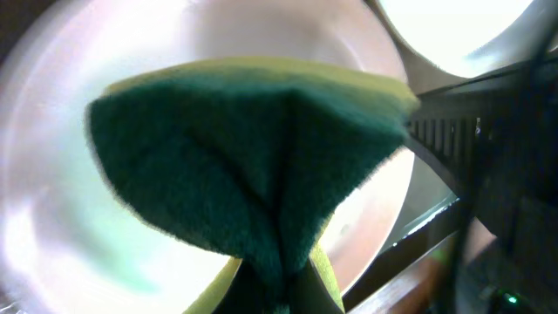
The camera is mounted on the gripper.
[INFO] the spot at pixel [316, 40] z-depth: 13.5cm
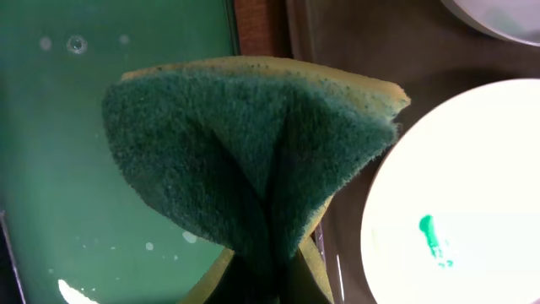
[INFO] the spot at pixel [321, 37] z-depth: 17.8cm
